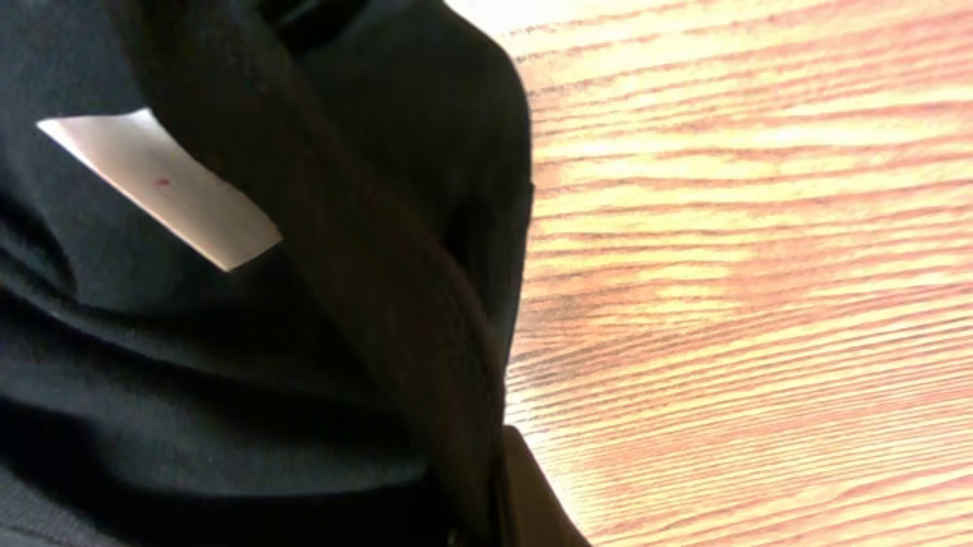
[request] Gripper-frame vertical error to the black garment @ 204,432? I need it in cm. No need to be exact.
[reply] The gripper's vertical error to the black garment @ 204,432, expressed in its own frame, is 5 cm down.
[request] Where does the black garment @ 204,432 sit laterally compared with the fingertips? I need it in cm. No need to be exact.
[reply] 10 cm left to line up with the black garment @ 204,432.
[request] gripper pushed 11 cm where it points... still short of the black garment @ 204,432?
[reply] No.
